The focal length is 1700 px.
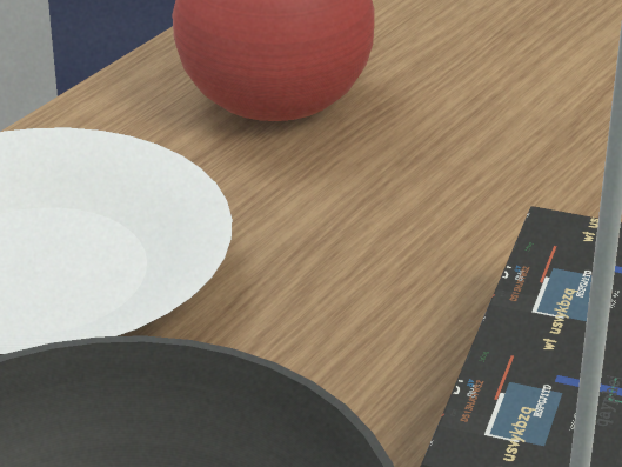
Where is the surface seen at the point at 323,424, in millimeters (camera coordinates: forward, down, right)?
(504, 56, 4)

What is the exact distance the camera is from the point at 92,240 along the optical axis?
643mm

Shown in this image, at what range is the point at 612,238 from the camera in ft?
0.745

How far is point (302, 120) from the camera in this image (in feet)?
2.374

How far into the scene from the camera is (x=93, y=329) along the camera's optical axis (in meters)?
0.585

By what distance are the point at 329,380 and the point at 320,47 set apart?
0.518ft

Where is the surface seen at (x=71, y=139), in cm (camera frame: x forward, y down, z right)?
(67.4, -3.7, -9.4)

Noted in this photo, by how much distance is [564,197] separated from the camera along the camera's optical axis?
0.675 meters

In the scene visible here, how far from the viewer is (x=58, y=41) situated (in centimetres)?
213.8

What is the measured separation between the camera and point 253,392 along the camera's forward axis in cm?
51.9

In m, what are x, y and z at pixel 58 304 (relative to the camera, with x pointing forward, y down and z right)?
(0.610, 0.025, -0.090)

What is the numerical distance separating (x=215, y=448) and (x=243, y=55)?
20.5 cm

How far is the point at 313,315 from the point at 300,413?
0.103 m

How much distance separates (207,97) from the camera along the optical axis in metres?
0.709

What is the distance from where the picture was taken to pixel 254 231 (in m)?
0.655
